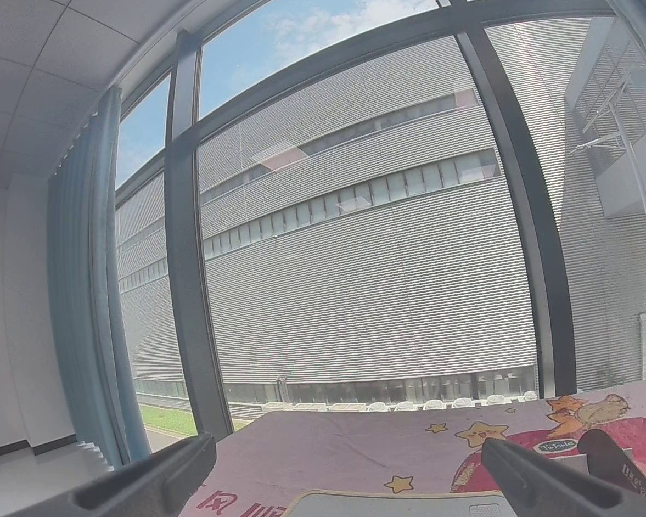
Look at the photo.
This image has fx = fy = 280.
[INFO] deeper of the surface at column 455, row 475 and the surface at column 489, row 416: The surface at column 489, row 416.
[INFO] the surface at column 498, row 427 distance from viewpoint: 295 mm.
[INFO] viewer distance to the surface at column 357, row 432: 374 mm.
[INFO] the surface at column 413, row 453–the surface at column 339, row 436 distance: 124 mm.
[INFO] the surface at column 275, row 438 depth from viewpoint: 397 mm.
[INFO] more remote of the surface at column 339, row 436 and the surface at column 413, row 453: The surface at column 339, row 436.
